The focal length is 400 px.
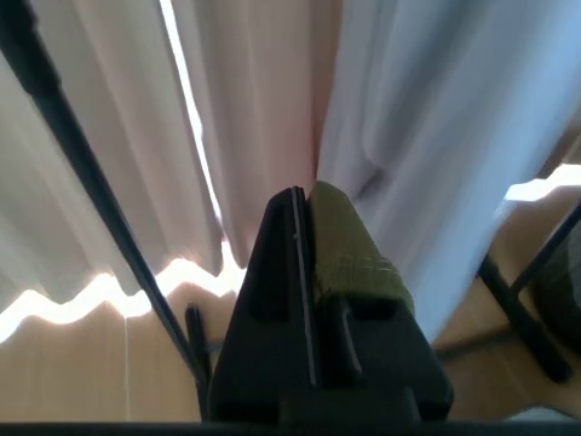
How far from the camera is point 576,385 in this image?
837 millimetres

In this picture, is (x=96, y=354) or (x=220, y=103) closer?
(x=220, y=103)

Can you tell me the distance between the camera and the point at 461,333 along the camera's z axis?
913mm

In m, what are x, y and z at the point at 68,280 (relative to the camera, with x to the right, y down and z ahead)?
(-0.499, 0.140, 0.857)

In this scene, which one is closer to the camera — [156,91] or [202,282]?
[156,91]

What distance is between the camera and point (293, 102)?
2.176 feet

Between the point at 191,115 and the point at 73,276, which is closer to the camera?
the point at 191,115

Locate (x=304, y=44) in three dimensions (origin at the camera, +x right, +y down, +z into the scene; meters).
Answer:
(0.021, -0.263, 0.591)

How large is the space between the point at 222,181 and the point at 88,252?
35.9cm

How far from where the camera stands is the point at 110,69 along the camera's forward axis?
53.0cm

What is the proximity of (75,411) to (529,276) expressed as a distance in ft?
3.336

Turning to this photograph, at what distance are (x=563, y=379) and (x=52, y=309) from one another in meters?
1.158

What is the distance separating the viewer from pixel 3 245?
70.0cm

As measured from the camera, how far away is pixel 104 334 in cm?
90.7

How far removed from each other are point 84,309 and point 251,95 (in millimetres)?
688

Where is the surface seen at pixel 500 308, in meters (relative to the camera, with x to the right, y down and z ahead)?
(0.503, 0.216, 0.949)

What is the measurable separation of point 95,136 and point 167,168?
0.136 meters

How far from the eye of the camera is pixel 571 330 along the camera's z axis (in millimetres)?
841

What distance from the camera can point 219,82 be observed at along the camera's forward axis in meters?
0.594

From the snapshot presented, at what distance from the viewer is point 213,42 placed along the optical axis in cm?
54.6

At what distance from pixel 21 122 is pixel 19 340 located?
24.07 inches
